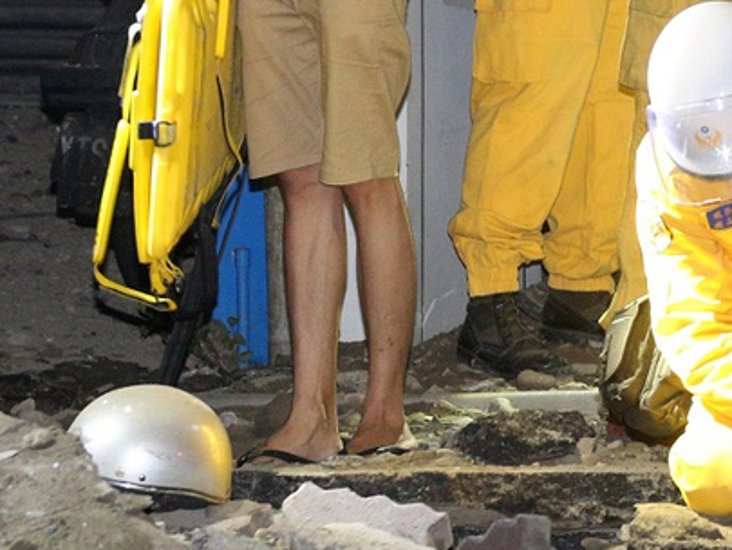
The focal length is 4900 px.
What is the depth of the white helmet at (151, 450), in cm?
943.7
